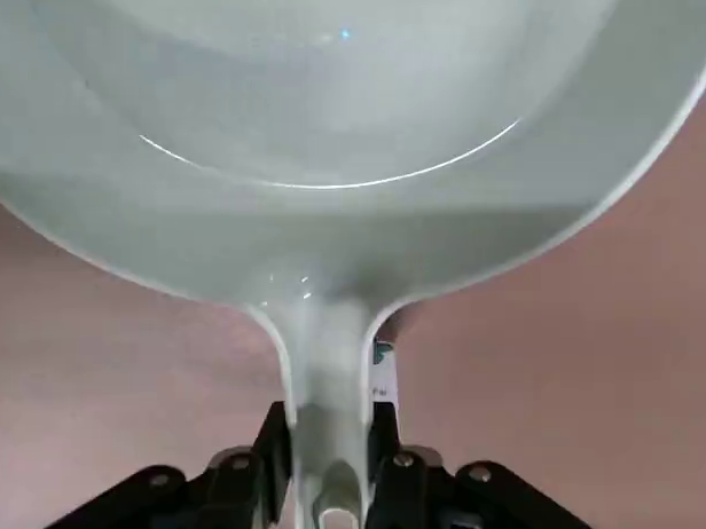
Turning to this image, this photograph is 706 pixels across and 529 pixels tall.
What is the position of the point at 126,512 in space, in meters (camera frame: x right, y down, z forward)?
(-0.048, 0.052, 0.093)

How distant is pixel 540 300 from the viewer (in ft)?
0.73

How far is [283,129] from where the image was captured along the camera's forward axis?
0.17 m

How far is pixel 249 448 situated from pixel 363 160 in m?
0.11

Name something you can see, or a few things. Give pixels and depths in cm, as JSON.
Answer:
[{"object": "pale scoop", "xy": [337, 139], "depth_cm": 17.5}]

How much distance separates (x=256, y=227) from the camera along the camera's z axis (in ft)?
0.53

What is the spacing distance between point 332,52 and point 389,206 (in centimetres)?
6.1

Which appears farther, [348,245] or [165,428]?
[165,428]

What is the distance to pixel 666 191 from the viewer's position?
7.64 inches

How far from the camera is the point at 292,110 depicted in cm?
17.2

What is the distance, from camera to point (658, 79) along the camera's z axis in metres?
0.13

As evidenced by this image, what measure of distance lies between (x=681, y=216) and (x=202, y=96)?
215 mm

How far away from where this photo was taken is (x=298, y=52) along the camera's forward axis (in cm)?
16.5

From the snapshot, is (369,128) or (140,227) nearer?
(140,227)

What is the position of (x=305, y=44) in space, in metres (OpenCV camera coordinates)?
(-0.018, -0.082, 0.164)

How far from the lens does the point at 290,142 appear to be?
0.17 metres

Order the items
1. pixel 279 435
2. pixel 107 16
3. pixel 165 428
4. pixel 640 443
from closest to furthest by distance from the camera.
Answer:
pixel 279 435
pixel 107 16
pixel 165 428
pixel 640 443

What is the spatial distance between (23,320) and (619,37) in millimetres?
278
